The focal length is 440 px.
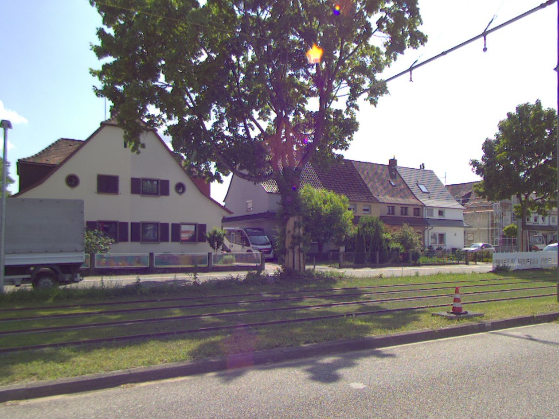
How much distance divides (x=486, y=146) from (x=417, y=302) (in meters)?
20.0

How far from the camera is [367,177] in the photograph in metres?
47.1

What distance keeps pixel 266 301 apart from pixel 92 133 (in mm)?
20637

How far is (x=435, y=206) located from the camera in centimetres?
4847

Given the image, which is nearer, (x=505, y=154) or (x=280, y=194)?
(x=280, y=194)

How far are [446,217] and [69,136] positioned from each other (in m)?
38.6

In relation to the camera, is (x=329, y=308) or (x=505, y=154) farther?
(x=505, y=154)

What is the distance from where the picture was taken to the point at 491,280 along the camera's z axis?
1695cm

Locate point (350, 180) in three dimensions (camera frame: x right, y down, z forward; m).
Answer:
(7.27, -2.79, 44.94)

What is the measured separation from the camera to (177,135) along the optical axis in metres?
17.5

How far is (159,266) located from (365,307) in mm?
15287

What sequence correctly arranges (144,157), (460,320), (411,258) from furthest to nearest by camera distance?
(411,258), (144,157), (460,320)

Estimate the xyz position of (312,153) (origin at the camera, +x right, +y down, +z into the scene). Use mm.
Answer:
(1450, -2338, 19147)

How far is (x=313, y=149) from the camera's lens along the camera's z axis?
1928 cm

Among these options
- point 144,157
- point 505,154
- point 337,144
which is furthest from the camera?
point 144,157

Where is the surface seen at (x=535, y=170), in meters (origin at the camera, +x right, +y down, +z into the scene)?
(14.19, -2.07, 24.27)

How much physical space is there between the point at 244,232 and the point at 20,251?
2265 cm

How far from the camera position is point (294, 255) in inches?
699

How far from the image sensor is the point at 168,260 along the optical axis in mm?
27259

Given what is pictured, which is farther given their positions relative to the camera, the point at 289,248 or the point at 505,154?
the point at 505,154

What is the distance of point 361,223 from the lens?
34455 millimetres

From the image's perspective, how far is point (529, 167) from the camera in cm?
2461

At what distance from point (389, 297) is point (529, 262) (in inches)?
704
